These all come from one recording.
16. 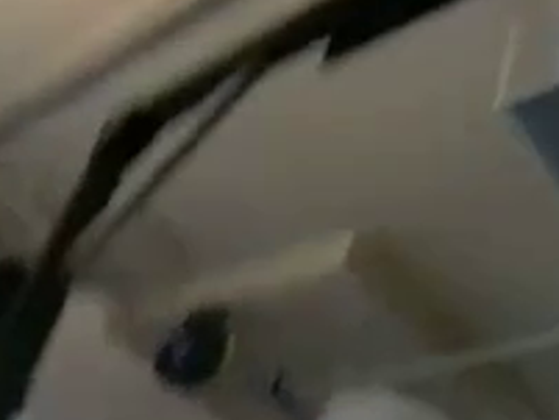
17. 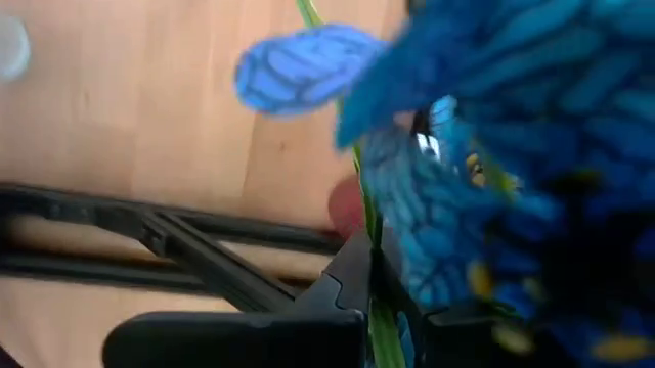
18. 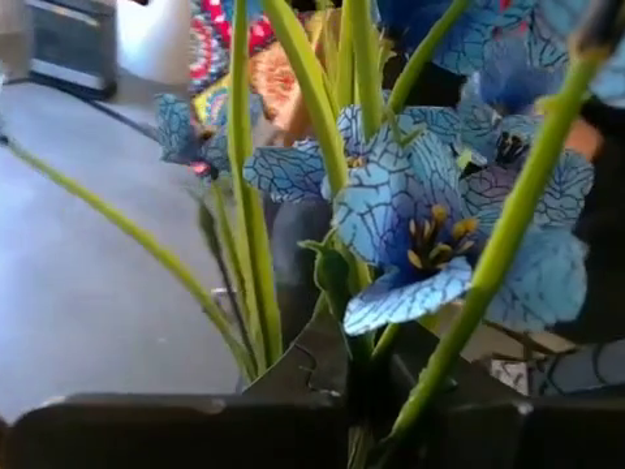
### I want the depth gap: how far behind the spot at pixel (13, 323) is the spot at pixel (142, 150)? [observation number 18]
3.6 ft

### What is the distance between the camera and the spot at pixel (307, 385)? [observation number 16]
12.0 ft

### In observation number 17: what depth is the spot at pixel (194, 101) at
0.9 ft

